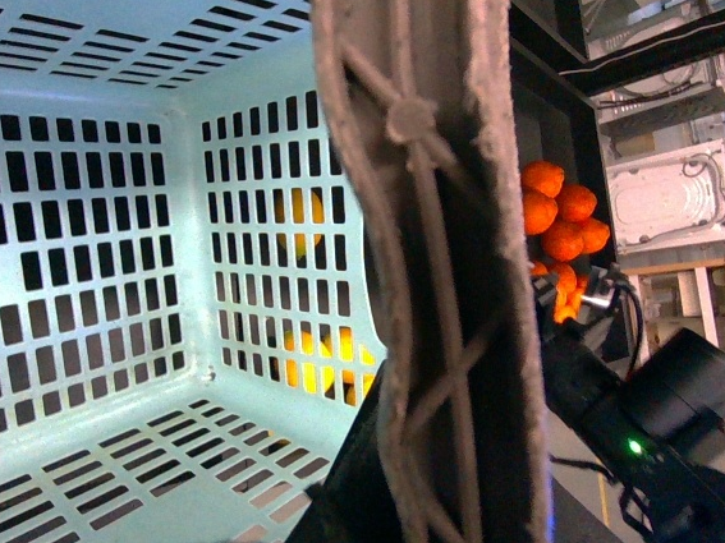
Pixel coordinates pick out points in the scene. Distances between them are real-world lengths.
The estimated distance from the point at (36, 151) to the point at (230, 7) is 0.146 m.
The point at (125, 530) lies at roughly 0.235 m from the camera.
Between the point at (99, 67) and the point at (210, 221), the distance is 0.118 m.
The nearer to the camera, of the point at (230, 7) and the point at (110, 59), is the point at (230, 7).
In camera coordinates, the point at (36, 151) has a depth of 0.276 m.
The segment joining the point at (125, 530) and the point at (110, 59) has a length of 0.226 m.
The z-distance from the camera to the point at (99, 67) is 0.257 m.
